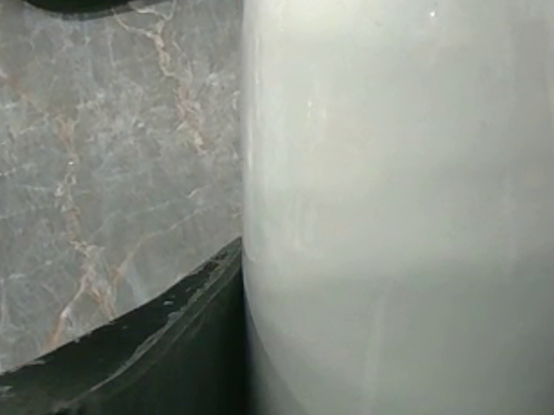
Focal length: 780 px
Of the two, point (91, 202) and point (201, 295), the farther is point (91, 202).
The distance separating point (201, 295) and point (399, 201) is roughly 3.6 cm.
Comparing point (452, 138) with point (53, 8), the nearer to the camera is point (452, 138).
Point (110, 24) appears at a camera distance of 32.7 cm.
